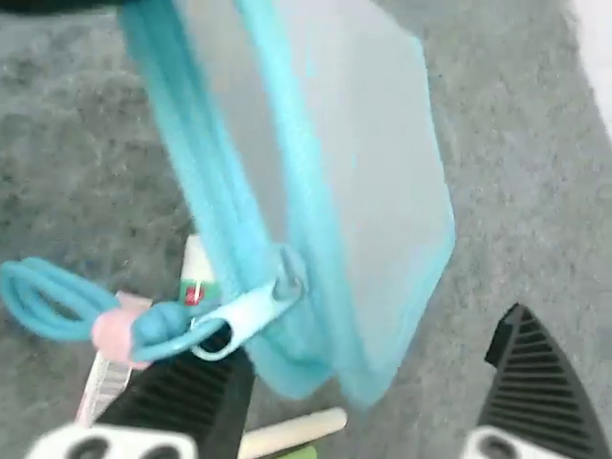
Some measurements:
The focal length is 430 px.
What distance separates the spot at column 534, row 190 from the camera? Tell me briefly.
Close to 32.9 centimeters.
How far is the cream stick near column 293, row 429 from where the picture was taken? Answer in a sentence.
The cream stick near column 293, row 429 sits about 22.4 centimeters away.
What's the distance from my viewpoint to the spot at column 297, row 404? Answer in a sentence.
It's roughly 23.3 centimeters from the lens.
In this picture, how far from the camera is the spot at column 522, row 144? Tell me briefly.
Depth: 32.7 centimeters.
Is it the spot at column 163, row 220 or the spot at column 591, row 34 that's closer to the camera? Answer in a sentence.
It looks like the spot at column 163, row 220 is nearer.
